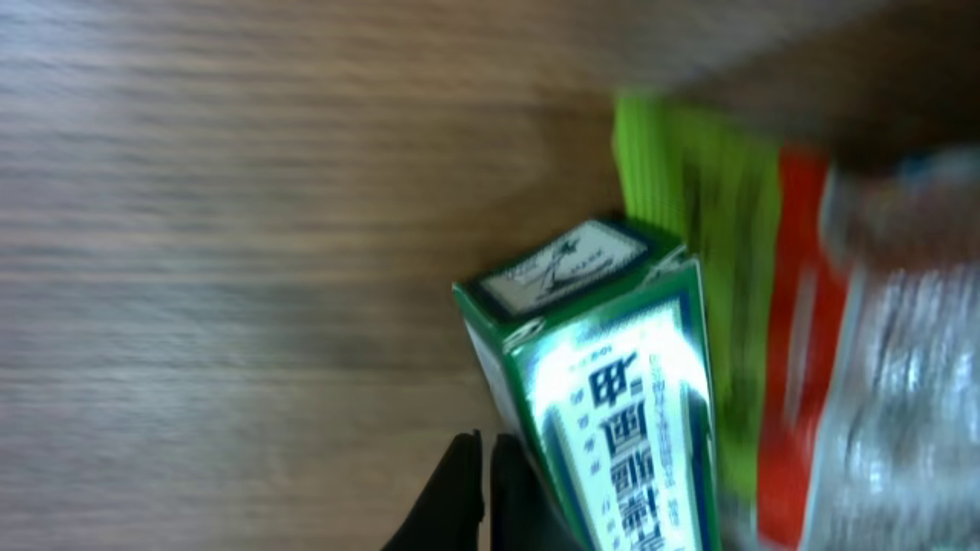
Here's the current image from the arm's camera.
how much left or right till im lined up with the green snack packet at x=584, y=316 Close to 1.5 cm to the right.
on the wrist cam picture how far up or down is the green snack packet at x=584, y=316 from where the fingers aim 3.5 cm up in the wrist view.
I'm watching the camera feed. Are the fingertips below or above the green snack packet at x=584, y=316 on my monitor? In the picture, the fingertips are below the green snack packet at x=584, y=316.
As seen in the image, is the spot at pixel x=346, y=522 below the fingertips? Yes.
